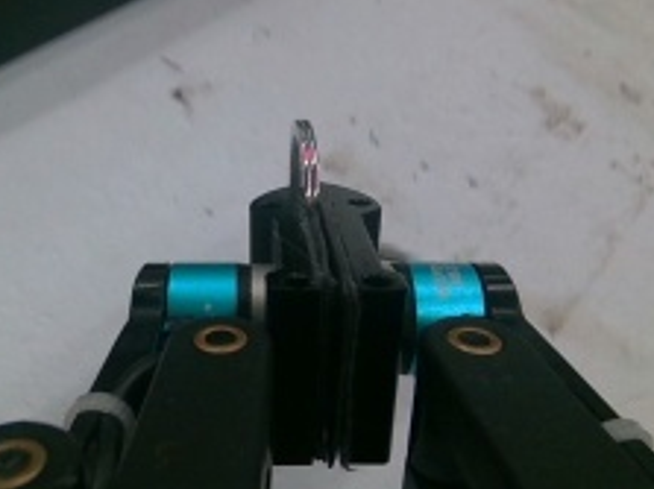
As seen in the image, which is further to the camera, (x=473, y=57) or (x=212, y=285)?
(x=473, y=57)

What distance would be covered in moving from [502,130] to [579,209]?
0.108 ft

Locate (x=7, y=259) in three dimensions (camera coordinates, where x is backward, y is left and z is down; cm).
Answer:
(-14.7, 7.8, 0.4)

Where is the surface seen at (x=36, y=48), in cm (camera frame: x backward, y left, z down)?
(-18.6, 8.9, -6.1)

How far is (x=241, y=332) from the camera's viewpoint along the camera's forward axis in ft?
0.250

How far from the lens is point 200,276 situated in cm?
9.0

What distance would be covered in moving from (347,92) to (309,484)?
4.64 inches

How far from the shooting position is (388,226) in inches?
6.80

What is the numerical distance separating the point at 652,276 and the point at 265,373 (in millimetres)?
143

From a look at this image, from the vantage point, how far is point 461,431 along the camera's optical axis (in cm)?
6.7

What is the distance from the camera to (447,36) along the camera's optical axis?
223 mm

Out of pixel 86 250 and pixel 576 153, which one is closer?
pixel 86 250

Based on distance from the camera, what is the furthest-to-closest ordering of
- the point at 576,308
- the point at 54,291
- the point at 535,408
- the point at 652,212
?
the point at 652,212 → the point at 576,308 → the point at 54,291 → the point at 535,408

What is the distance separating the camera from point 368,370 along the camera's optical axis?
8.5 centimetres

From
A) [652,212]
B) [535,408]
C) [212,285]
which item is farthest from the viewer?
[652,212]

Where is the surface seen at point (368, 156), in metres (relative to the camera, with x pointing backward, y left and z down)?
(-0.185, -0.011, -0.025)

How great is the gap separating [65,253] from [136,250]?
0.056ft

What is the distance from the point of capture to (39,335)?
13.8 cm

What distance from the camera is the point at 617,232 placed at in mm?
185

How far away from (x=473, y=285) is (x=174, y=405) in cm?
4.6

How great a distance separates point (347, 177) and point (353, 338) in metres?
0.101

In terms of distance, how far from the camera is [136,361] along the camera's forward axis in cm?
7.8
